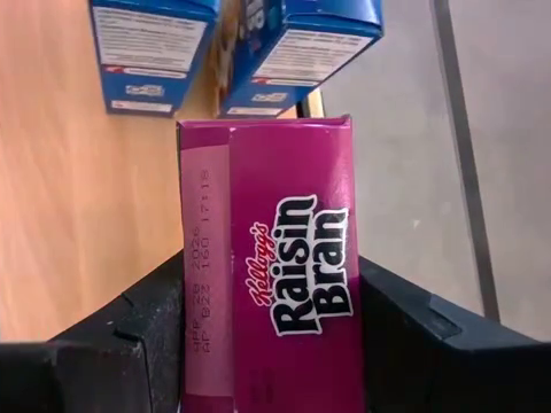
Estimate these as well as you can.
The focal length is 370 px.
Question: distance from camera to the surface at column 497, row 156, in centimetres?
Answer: 155.4 centimetres, roughly.

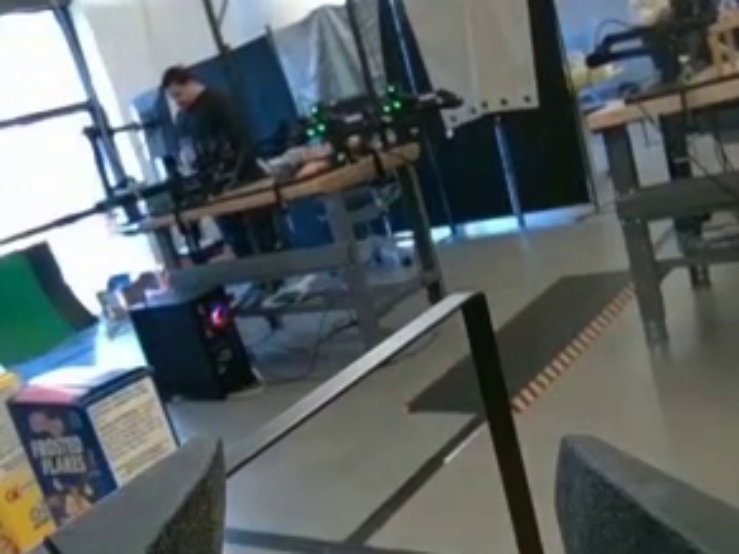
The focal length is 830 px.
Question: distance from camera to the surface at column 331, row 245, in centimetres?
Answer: 334.3 centimetres, roughly.

